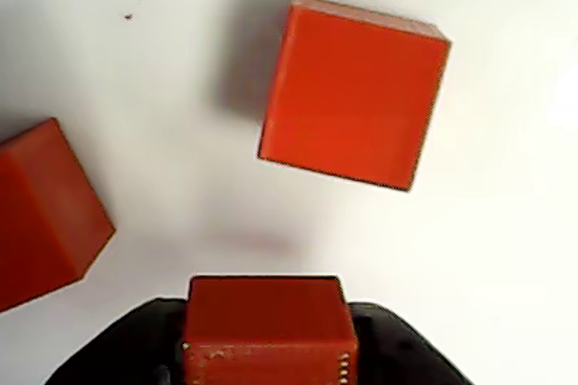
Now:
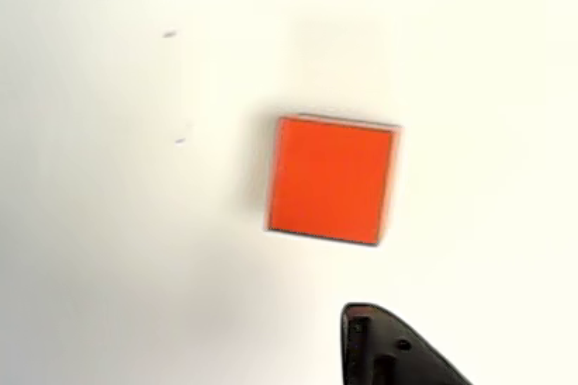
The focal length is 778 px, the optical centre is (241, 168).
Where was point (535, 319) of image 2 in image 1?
out of view
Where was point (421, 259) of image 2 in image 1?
[454, 204]
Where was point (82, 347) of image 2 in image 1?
out of view
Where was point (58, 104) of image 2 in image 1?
out of view
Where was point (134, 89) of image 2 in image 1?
out of view
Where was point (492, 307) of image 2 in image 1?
[536, 275]
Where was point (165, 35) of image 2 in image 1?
out of view
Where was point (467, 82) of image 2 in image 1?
out of view
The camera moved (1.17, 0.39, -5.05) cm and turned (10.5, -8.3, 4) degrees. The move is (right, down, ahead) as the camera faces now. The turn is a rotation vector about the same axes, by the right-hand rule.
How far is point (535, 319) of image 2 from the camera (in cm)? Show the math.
In image 1: out of view, so can't triangulate
Depth by eye: about 14.9 cm
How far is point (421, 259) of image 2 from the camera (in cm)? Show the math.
In image 1: (454, 204)
Lens distortion: too large to triangulate
Depth by eye: about 15.4 cm
